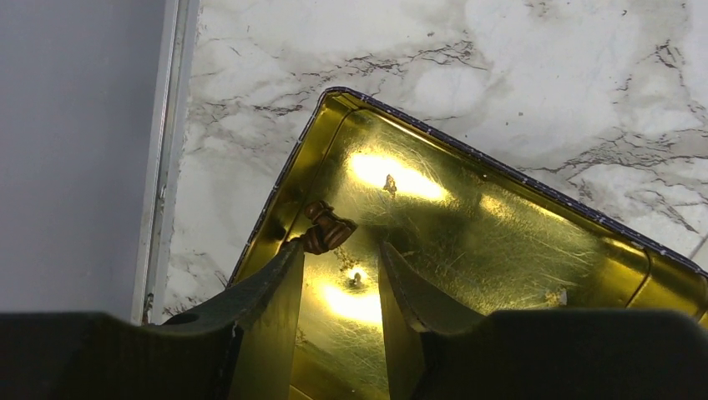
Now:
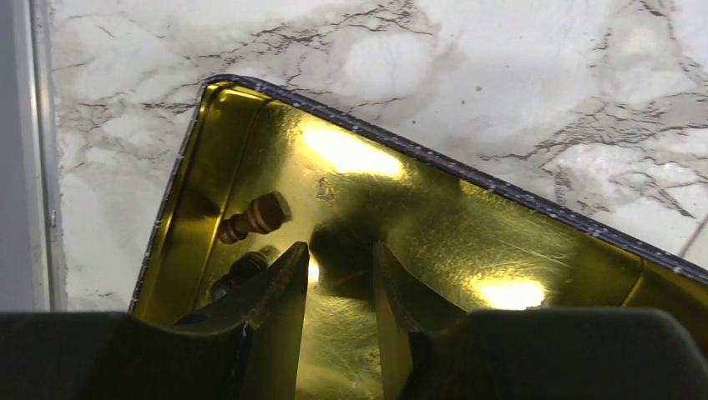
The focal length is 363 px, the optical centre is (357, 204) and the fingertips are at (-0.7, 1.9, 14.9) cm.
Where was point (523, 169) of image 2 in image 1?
[552, 181]
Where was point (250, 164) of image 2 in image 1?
[332, 159]
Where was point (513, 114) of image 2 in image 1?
[547, 136]
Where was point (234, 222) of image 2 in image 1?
[309, 208]
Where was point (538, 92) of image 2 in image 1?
[569, 120]
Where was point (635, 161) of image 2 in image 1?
[648, 181]
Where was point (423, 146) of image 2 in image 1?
[476, 149]
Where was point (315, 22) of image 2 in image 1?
[395, 54]
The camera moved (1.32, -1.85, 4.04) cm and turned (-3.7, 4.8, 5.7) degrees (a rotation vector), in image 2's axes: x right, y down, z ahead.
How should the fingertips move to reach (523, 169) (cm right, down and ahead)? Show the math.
In image 1: (552, 181)
Lens distortion: small
With the camera's turn undone = (552, 181) rotated by (3.7, -4.8, -5.7) degrees = (512, 142)
Shift in y = 142 - 169 = -27 px
Pixels from centre = 142 - 204 = -62 px
Depth = (focal length · move down - pixels from centre · move ahead) / shift = (363 · (-1.85) - (-62) · 4.04) / (-27) = (-671.55 - (-250.48)) / (-27) = -421.07 / (-27) = 15.6 cm
Right of the camera = (x - centre x) · depth / focal length = (523 - 357) · 15.6 / 363 = 7.1 cm
Down from the camera = (y - centre y) · depth / focal length = (169 - 204) · 15.6 / 363 = -1.5 cm
Offset = (right, down, depth) - fingertips = (7.1, -1.5, 15.6) - (-0.7, 1.9, 14.9) = (7.8, -3.4, 0.7) cm
Would the fingertips close on that exact spot? no
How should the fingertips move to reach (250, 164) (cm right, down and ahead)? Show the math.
In image 1: (332, 159)
Lens distortion: small
With the camera's turn undone = (332, 159) rotated by (3.7, -4.8, -5.7) degrees = (295, 139)
Shift in x = 295 - 250 = 45 px
Pixels from centre = 295 - 357 = -62 px
Depth = (focal length · move right - pixels from centre · move ahead) / shift = (363 · 1.32 - (-62) · 4.04) / 45 = (479.16 - (-250.48)) / 45 = 729.64 / 45 = 16.2 cm
Right of the camera = (x - centre x) · depth / focal length = (250 - 357) · 16.2 / 363 = -4.8 cm
Down from the camera = (y - centre y) · depth / focal length = (164 - 204) · 16.2 / 363 = -1.8 cm
Offset = (right, down, depth) - fingertips = (-4.8, -1.8, 16.2) - (-0.7, 1.9, 14.9) = (-4.1, -3.7, 1.3) cm
Would the fingertips close on that exact spot? no
